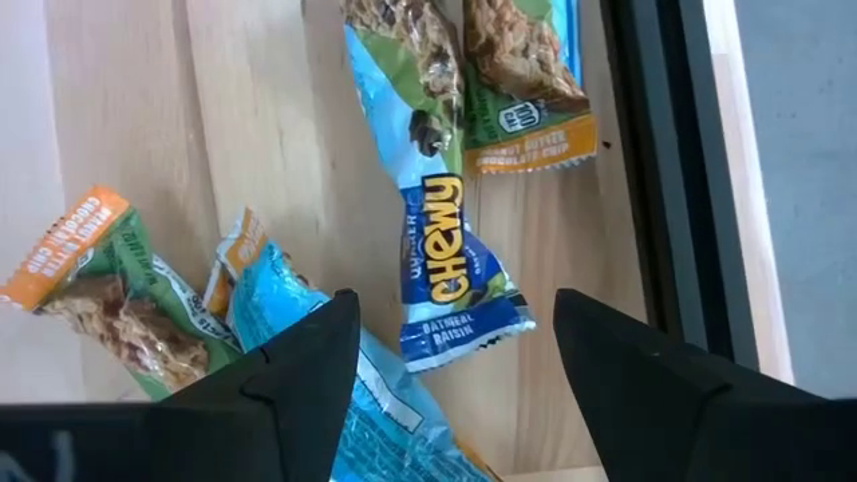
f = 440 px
What about the wrapper @ x=90, y=279, within 7 cm of the jaw tips?
a: Yes b: No
Answer: b: No
How long is a straight line from the fingertips to the blue Quaker Chewy bar @ x=465, y=305? [centimetres]
Answer: 1 cm
